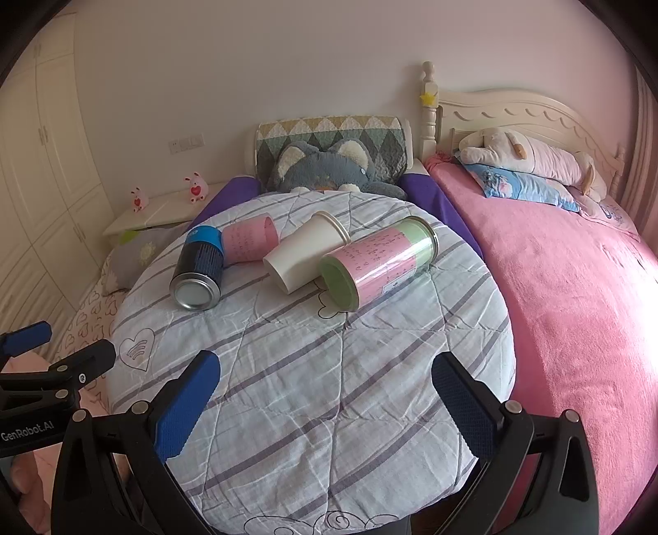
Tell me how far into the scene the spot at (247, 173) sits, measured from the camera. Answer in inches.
about 42.1 in
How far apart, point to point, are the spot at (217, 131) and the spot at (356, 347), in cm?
about 139.4 cm
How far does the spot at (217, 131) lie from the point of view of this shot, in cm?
about 112.2 cm
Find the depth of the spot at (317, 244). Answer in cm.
about 29.0 cm
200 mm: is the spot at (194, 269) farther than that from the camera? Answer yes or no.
yes
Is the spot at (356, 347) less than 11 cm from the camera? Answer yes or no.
no
